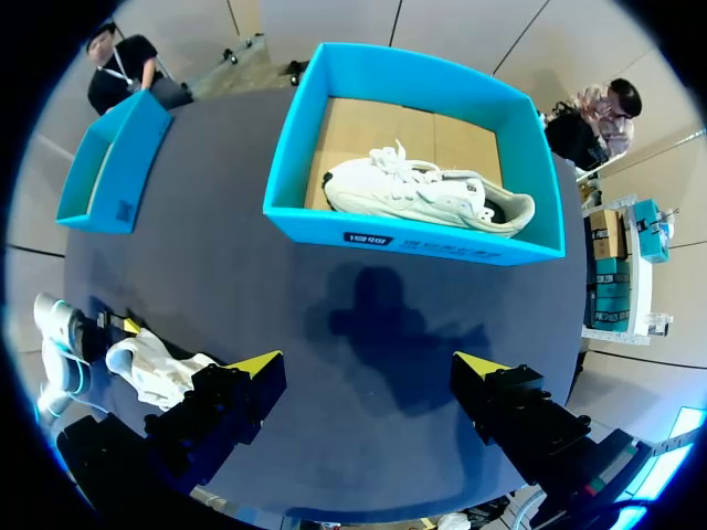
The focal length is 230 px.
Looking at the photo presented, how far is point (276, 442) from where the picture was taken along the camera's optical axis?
30.9cm

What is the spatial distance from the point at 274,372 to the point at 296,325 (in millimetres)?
252

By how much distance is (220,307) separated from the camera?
0.318 meters

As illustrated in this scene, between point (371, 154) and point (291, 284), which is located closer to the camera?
point (371, 154)

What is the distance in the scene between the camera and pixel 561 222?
0.788ft

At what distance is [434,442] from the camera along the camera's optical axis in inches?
13.26

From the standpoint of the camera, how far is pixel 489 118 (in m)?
0.349

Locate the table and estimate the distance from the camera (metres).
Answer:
(365, 442), 0.326 metres

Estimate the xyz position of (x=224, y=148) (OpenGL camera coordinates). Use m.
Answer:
(-0.274, 0.234, -0.334)

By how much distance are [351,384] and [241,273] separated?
9.66 inches

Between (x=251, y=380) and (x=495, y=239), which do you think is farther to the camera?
(x=495, y=239)

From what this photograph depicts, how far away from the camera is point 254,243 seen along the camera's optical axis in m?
0.331

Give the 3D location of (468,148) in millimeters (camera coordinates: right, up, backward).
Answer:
(193, 238, -375)

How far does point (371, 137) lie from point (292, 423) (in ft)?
1.669

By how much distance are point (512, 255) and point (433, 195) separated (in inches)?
5.44

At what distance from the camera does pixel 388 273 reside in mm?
348

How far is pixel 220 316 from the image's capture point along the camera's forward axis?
317mm
